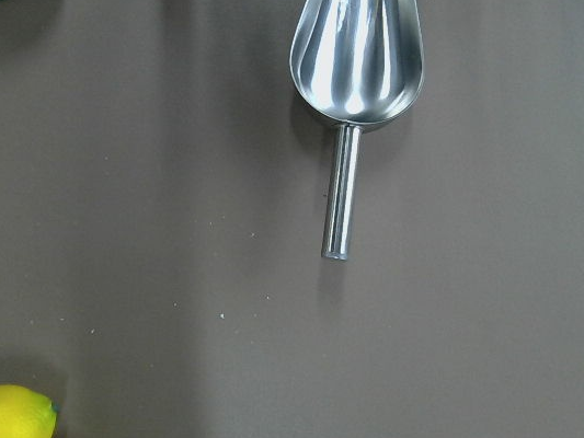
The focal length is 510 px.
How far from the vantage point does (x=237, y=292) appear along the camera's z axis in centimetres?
38.7

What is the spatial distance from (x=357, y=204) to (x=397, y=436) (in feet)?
0.58

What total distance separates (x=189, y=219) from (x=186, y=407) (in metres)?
0.14

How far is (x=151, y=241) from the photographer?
1.262ft

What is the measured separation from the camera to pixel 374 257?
39.5cm

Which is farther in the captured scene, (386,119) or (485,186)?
(485,186)

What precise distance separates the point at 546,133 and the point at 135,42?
334 millimetres

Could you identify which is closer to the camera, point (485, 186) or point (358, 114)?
point (358, 114)

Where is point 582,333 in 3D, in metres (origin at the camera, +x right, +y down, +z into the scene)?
(0.226, 0.089, 0.403)

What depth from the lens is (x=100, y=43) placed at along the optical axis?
38.9 cm

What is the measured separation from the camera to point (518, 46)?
40.9 cm

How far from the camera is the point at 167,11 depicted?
1.289 ft

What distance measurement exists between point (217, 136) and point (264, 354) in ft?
0.56

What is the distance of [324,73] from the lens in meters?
0.37

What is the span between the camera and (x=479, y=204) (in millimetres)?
402

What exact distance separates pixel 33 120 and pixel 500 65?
37.0 centimetres

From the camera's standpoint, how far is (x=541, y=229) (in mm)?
404

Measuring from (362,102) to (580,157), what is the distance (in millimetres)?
184

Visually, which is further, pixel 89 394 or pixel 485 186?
pixel 485 186

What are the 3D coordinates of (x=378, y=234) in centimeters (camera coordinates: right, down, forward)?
(6.7, 1.2, 39.6)

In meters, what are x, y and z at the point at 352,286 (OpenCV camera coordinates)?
(0.046, 0.052, 0.393)
